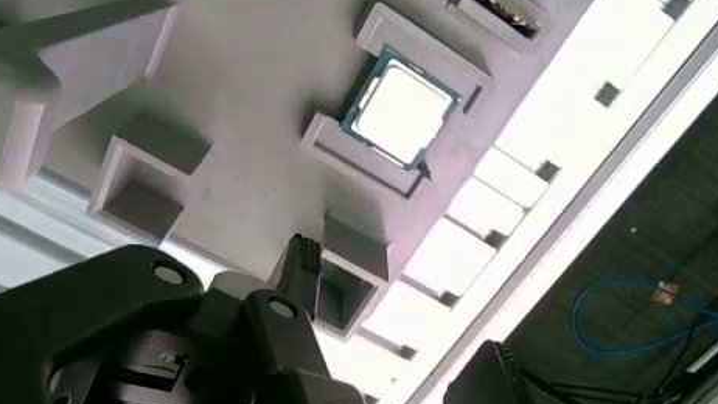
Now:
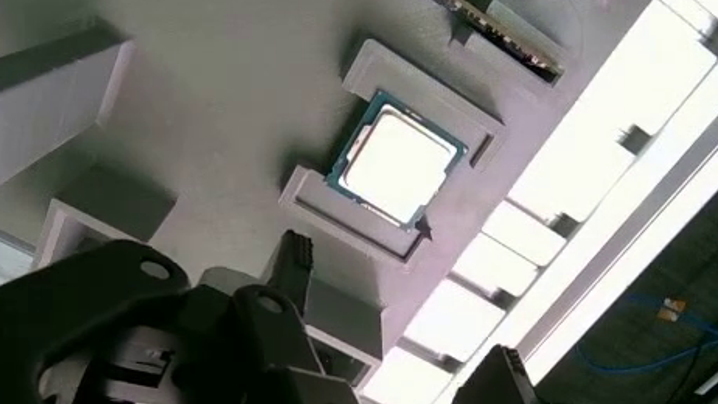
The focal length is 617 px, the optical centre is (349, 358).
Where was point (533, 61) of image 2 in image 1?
[515, 20]
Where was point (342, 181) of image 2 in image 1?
[355, 126]
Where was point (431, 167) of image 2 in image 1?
[430, 113]
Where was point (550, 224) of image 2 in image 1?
[535, 170]
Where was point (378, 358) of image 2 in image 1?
[385, 282]
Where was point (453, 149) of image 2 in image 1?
[449, 99]
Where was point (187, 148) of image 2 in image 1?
[221, 99]
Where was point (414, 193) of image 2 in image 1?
[414, 139]
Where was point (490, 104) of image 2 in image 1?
[480, 59]
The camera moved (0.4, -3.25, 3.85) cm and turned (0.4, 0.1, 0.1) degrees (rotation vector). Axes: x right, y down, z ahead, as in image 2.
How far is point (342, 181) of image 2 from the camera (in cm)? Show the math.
In image 1: (355, 126)
Lens distortion: small
Corrected for the turn = (355, 126) rotated by (-0.4, -0.1, -0.1) degrees = (354, 131)
Shift in y = 131 - 181 = -50 px
Pixels from centre = 131 - 358 = -227 px
Depth = (focal length * move down - pixels from centre * move ahead) / shift = (617 * (-3.25) - (-227) * 3.85) / (-50) = (-2005.25 - (-873.95)) / (-50) = -1131.3 / (-50) = 22.6 cm
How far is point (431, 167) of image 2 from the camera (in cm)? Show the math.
In image 1: (430, 113)
Lens distortion: small
Corrected for the turn = (430, 113) rotated by (-0.4, -0.1, -0.1) degrees = (428, 118)
Shift in y = 118 - 167 = -49 px
Pixels from centre = 118 - 358 = -240 px
Depth = (focal length * move down - pixels from centre * move ahead) / shift = (617 * (-3.25) - (-240) * 3.85) / (-49) = (-2005.25 - (-924)) / (-49) = -1081.25 / (-49) = 22.1 cm
